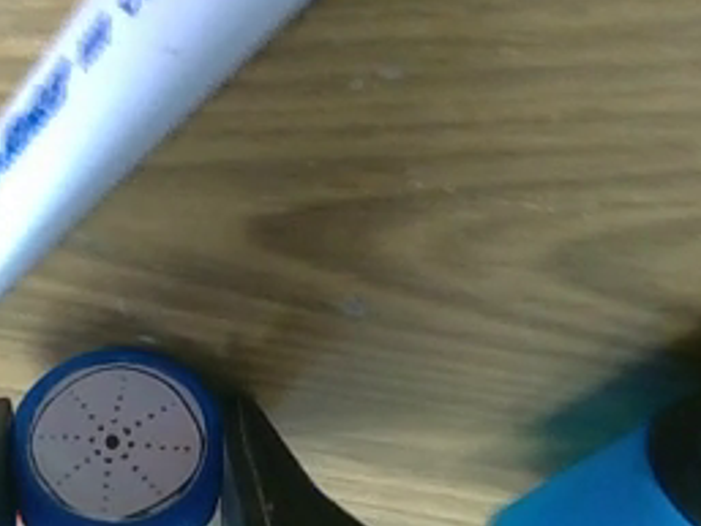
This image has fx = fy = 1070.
Point (85, 227) to point (366, 145), how far in inches? Digits only.
1.5

does point (511, 431) sit further than 4 inches away from the lens
Yes.

Calculate the distance from point (604, 320) to point (511, 431). Measure in inches. Digits only.
1.1

Has point (475, 230) got more than 2 inches of space between it and the camera?
Yes.

How far into the scene is point (91, 434), counting from the camera in inches? Digits only.
5.1

Along the viewing direction, how far away is point (366, 145) in inches? Digits only.
3.9

